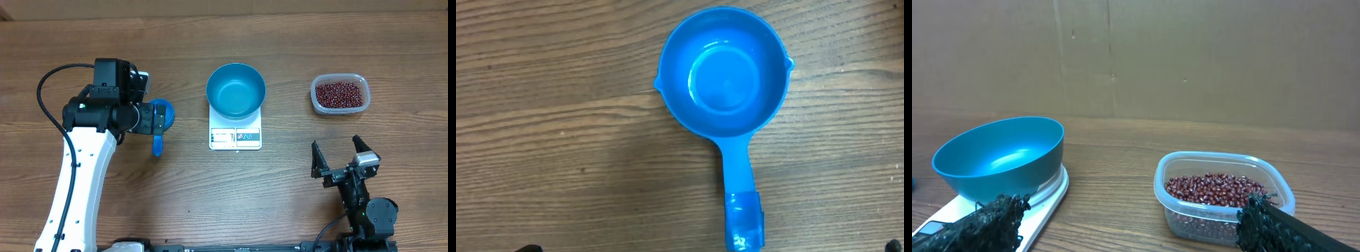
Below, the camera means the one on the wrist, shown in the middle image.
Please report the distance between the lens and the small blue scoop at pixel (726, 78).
The small blue scoop at pixel (726, 78) lies at roughly 269 millimetres from the camera.
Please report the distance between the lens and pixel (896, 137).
Pixel (896, 137) lies at roughly 254 millimetres from the camera.
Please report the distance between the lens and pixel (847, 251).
Pixel (847, 251) lies at roughly 261 millimetres from the camera.
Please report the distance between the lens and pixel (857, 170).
Pixel (857, 170) lies at roughly 259 millimetres from the camera.
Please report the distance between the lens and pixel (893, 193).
Pixel (893, 193) lies at roughly 255 millimetres from the camera.
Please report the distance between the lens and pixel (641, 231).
Pixel (641, 231) lies at roughly 286 millimetres from the camera.
